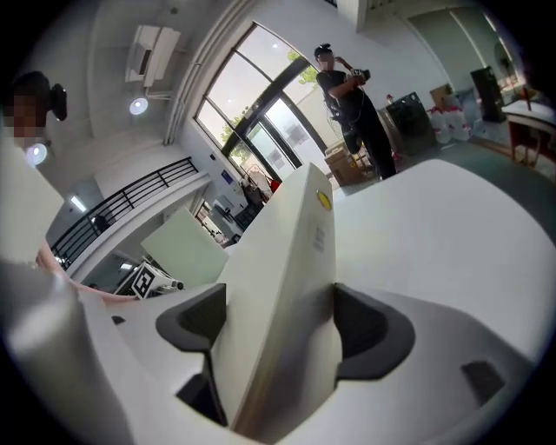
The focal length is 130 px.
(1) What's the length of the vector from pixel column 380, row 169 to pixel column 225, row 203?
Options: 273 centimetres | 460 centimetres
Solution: 460 centimetres
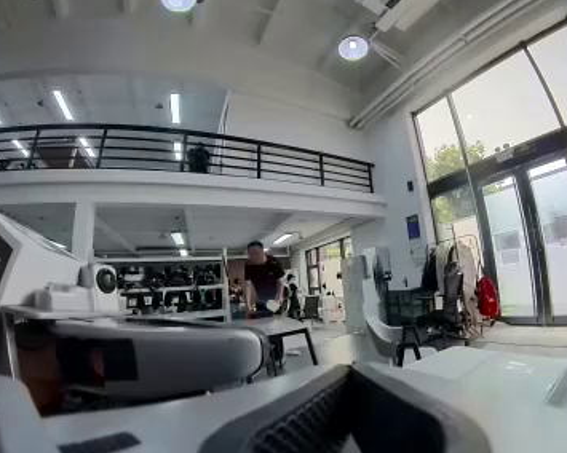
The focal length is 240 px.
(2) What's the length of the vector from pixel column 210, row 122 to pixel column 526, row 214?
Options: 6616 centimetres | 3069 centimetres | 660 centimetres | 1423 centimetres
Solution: 660 centimetres
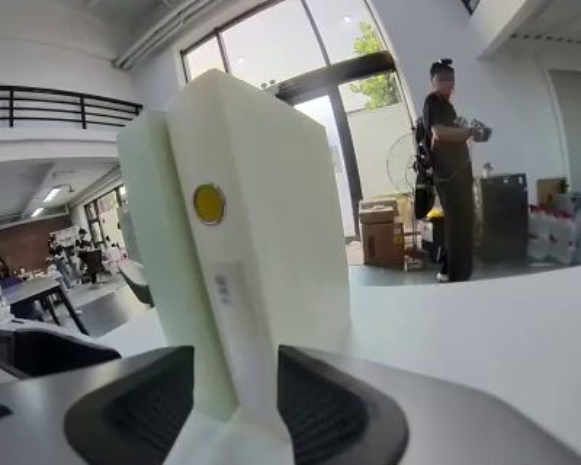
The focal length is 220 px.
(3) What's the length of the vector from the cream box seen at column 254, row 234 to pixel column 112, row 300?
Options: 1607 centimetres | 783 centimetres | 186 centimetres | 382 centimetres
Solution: 382 centimetres
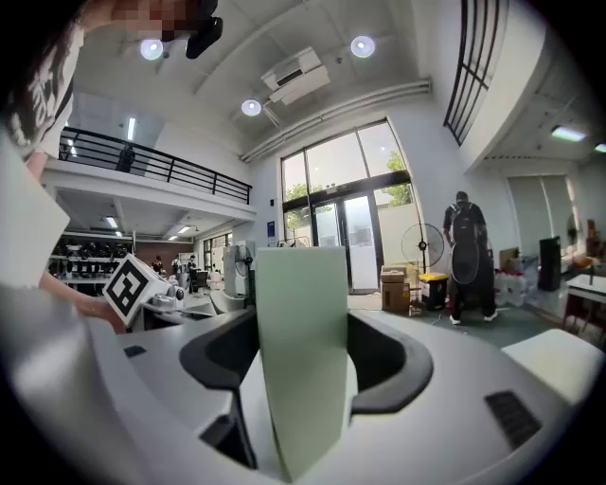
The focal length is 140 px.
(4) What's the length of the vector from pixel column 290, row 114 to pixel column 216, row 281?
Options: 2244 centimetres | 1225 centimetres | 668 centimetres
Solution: 668 centimetres
